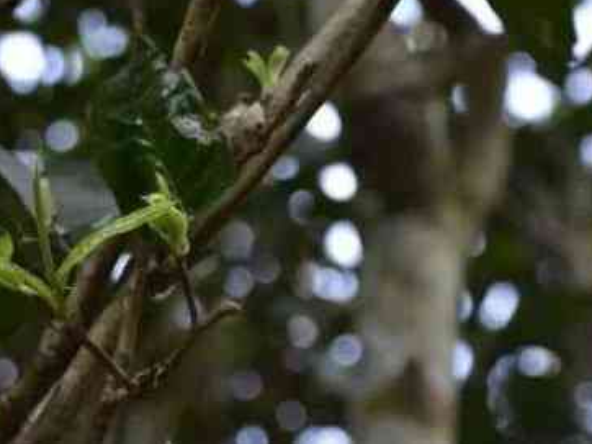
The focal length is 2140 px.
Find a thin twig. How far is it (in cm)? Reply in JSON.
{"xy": [179, 354], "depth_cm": 57.4}
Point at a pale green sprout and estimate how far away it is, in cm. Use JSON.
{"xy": [58, 279], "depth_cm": 56.8}
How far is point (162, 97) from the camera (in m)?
0.609
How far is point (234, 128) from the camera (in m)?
0.627
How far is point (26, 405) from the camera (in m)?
0.627
